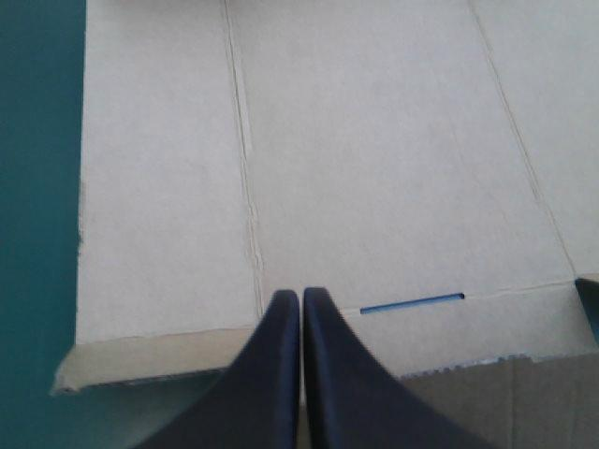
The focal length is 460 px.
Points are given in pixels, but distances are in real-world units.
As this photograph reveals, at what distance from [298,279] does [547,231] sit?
150 mm

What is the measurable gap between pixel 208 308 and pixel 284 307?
0.612 ft

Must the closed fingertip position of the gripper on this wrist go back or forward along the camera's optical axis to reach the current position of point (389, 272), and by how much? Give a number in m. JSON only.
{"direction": "forward", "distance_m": 0.156}

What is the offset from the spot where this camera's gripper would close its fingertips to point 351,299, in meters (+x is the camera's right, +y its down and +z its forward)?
(0.031, 0.027, 0.152)

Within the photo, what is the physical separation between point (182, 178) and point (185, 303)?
84mm

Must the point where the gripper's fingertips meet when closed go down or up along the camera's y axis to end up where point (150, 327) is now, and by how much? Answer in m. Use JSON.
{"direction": "down", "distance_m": 0.044}

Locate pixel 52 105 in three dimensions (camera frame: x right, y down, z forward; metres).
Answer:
(-0.176, -0.070, 0.339)

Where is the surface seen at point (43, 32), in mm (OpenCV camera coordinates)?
(-196, -132, 365)

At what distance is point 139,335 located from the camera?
0.28 metres

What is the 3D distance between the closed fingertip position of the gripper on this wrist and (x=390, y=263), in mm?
167

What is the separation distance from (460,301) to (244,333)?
0.411 feet

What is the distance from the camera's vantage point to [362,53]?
0.33 meters

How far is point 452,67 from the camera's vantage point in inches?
12.65

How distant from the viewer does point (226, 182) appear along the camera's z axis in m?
0.31

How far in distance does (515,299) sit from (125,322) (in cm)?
22.7

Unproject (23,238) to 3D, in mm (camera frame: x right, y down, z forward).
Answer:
(-177, 24, 305)

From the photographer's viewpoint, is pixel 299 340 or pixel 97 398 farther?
pixel 97 398

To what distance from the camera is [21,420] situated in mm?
266

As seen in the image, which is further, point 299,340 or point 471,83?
point 471,83

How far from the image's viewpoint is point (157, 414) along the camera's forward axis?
10.23 inches

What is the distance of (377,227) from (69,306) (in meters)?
0.20

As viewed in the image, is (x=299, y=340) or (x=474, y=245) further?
(x=474, y=245)

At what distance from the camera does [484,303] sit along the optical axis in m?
0.27

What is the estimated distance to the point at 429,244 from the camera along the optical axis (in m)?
0.28

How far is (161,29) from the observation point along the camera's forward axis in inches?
13.88
